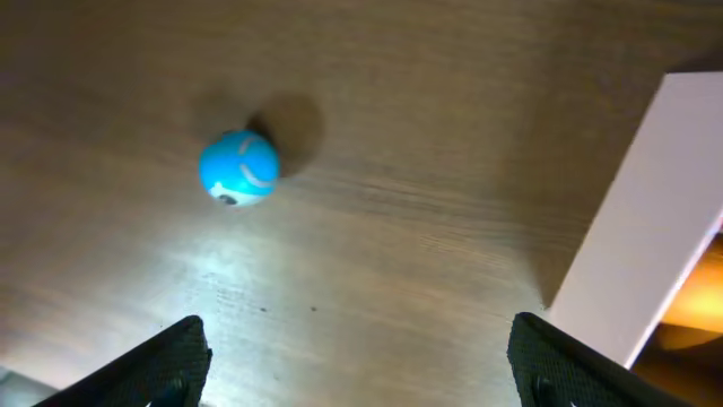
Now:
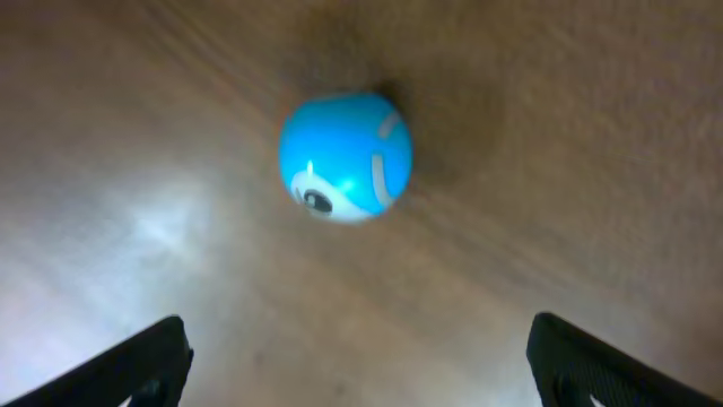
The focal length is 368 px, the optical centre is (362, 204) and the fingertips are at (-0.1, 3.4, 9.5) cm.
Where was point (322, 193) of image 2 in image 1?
[228, 195]
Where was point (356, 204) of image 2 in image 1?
[247, 193]
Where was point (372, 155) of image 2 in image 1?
[239, 165]
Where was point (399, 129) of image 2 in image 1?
[254, 145]
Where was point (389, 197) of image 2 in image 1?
[266, 182]
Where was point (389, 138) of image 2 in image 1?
[246, 153]
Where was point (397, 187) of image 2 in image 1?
[269, 175]
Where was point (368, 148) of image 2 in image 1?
[238, 162]
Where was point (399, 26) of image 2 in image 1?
[246, 83]
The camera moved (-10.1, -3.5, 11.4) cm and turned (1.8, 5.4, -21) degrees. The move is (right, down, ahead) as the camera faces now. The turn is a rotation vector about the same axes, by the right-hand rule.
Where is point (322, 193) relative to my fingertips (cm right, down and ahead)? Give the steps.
In image 1: (228, 195)
Lens distortion: small
Corrected for the turn = (228, 195) rotated by (-1.8, -5.4, 21) degrees = (199, 151)
Disparity in x = 199 − 322 = -123 px
Pixels from centre = 199 − 362 = -163 px
Depth = (focal length × move right − pixels from centre × move ahead) ÷ disparity = (368 × (-10.1) − (-163) × 11.4) ÷ (-123) = (-3716.8 − (-1858.2)) ÷ (-123) = -1858.6 ÷ (-123) = 15.1 cm
Right of the camera = (x − centre x) × depth ÷ focal length = (322 − 362) × 15.1 ÷ 368 = -1.6 cm
Down from the camera = (y − centre y) × depth ÷ focal length = (193 − 204) × 15.1 ÷ 368 = -0.5 cm
From the fingertips = (right, down, depth) − fingertips = (-1.6, -0.5, 15.1) − (-0.1, 3.4, 9.5) = (-1.5, -3.9, 5.6) cm
Between the fingers? no
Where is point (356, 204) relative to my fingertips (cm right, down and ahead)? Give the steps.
In image 1: (247, 193)
Lens distortion: small
Corrected for the turn = (247, 193) rotated by (-1.8, -5.4, 21) degrees = (219, 156)
Disparity in x = 219 − 356 = -137 px
Pixels from centre = 219 − 362 = -143 px
Depth = (focal length × move right − pixels from centre × move ahead) ÷ disparity = (368 × (-10.1) − (-143) × 11.4) ÷ (-137) = (-3716.8 − (-1630.2)) ÷ (-137) = -2086.6 ÷ (-137) = 15.2 cm
Right of the camera = (x − centre x) × depth ÷ focal length = (356 − 362) × 15.2 ÷ 368 = -0.2 cm
Down from the camera = (y − centre y) × depth ÷ focal length = (204 − 204) × 15.2 ÷ 368 = 0.0 cm
From the fingertips = (right, down, depth) − fingertips = (-0.2, 0.0, 15.2) − (-0.1, 3.4, 9.5) = (-0.1, -3.4, 5.7) cm
Between the fingers? no
